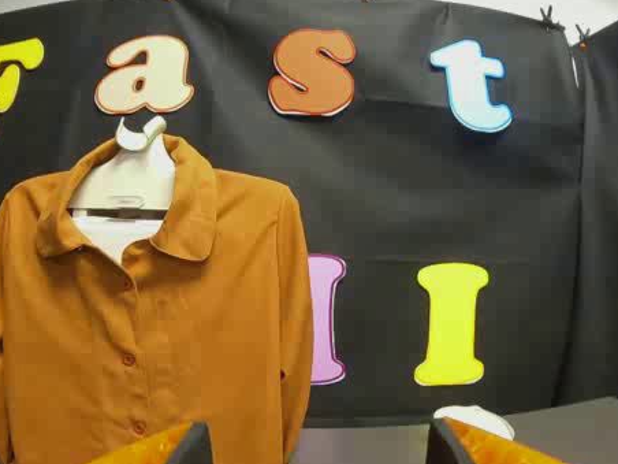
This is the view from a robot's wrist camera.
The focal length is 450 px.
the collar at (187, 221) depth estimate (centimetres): 49.1
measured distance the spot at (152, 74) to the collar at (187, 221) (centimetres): 65.3
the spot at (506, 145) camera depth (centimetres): 100.7
